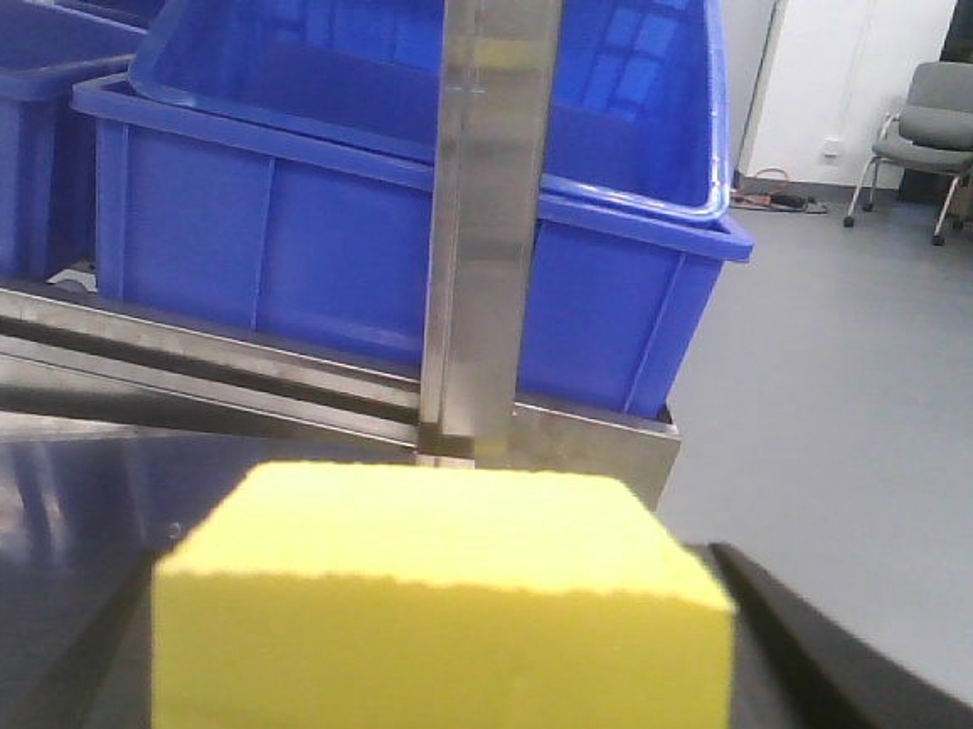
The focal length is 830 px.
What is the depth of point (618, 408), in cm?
61.8
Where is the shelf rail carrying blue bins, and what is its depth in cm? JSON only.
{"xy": [369, 236], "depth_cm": 58.0}
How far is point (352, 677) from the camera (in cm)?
7.4
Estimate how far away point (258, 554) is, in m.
0.076
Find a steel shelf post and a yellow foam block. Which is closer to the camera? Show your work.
Steel shelf post: pixel (483, 218), depth ≈ 49.5 cm
Yellow foam block: pixel (445, 672), depth ≈ 7.4 cm
Depths: 7.4 < 49.5
Answer: yellow foam block
